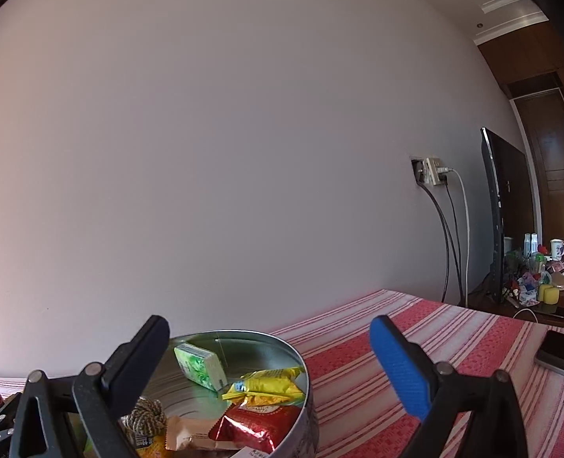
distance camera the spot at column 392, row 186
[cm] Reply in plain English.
The range from the camera to the spot at column 392, row 186 is 54.5 centimeters.
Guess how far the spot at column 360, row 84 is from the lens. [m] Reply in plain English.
The spot at column 360, row 84 sits 0.528 meters from the camera.
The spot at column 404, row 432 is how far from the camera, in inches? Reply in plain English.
The depth of the spot at column 404, row 432 is 5.3 inches.
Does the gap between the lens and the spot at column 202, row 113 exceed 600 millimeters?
no
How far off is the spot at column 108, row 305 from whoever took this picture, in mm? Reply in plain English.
From where the picture was taken, the spot at column 108, row 305 is about 312 millimeters away.
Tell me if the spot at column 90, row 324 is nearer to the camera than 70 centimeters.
yes
